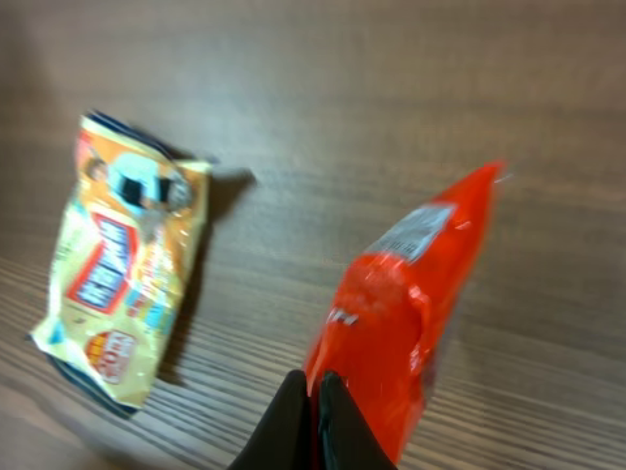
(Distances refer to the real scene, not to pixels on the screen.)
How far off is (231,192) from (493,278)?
19.7cm

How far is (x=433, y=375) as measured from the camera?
27.1 centimetres

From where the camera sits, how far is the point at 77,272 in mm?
337

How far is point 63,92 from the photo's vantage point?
40.3 centimetres

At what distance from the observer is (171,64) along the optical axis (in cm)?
35.6

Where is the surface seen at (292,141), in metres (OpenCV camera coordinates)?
(-0.015, -0.069, 0.313)

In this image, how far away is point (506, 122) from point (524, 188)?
1.69 inches

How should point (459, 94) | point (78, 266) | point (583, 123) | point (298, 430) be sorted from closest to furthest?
1. point (298, 430)
2. point (583, 123)
3. point (459, 94)
4. point (78, 266)

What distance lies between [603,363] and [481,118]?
0.525 feet

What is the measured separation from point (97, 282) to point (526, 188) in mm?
321

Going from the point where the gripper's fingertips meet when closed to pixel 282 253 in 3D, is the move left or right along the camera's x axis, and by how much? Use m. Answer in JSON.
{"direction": "left", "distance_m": 0.022}

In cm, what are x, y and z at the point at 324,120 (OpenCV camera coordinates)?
(0.8, -8.2, 30.4)

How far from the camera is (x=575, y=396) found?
0.241m

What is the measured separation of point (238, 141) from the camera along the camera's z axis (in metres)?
0.330

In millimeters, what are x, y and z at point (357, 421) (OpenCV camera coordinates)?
(7, 30, 69)

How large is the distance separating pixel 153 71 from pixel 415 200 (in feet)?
0.827

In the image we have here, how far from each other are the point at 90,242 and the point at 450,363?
28.9cm

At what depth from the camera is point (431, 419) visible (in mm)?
270

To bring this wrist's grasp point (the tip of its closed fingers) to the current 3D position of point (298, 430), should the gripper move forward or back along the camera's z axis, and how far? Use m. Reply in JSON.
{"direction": "back", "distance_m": 0.027}

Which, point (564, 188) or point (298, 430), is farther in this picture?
point (564, 188)

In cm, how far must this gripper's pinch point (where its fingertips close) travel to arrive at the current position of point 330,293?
20.4

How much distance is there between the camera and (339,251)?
0.297m

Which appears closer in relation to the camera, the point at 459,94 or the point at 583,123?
the point at 583,123

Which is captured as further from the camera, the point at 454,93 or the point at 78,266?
the point at 78,266

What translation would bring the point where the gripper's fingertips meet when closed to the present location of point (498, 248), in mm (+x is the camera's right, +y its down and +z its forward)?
(114, -26, 165)

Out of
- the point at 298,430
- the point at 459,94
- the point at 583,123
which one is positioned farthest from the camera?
the point at 459,94

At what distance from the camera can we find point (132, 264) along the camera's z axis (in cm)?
33.9
